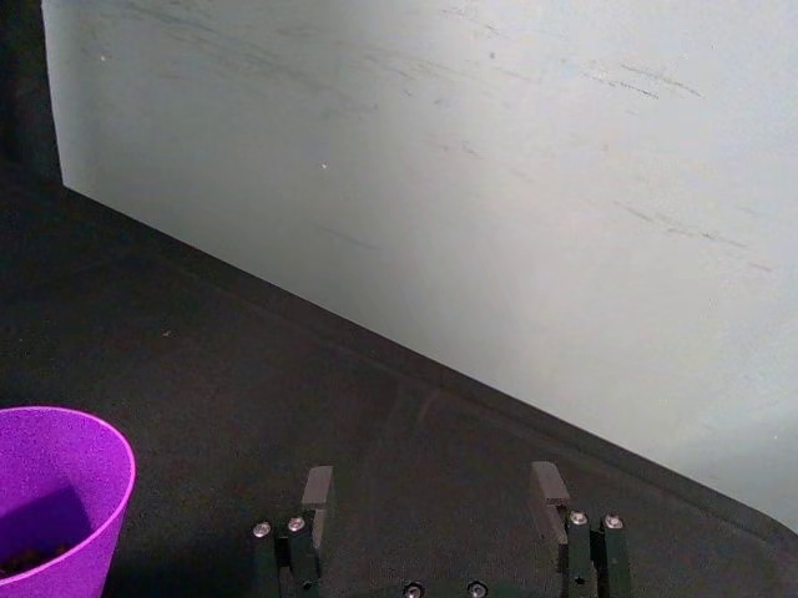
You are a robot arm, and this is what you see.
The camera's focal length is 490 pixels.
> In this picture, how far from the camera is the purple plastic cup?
18.1 cm
